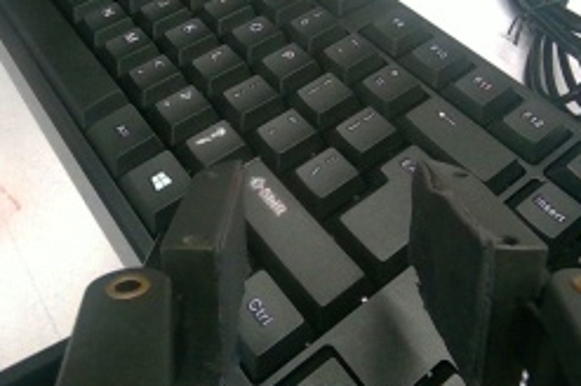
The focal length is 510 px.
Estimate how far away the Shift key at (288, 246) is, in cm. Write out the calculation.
Actual size ≈ 1.8 cm
Opposite edges: (266, 267), (317, 221)
Apparent size = √((317 - 266)² + (267 - 221)²) = 69 px
Depth = focal length × actual size / apparent size = 510 × 1.8 / 69 = 13.3 cm
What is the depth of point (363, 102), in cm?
16.4
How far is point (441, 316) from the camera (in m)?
0.09
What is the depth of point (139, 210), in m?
0.14
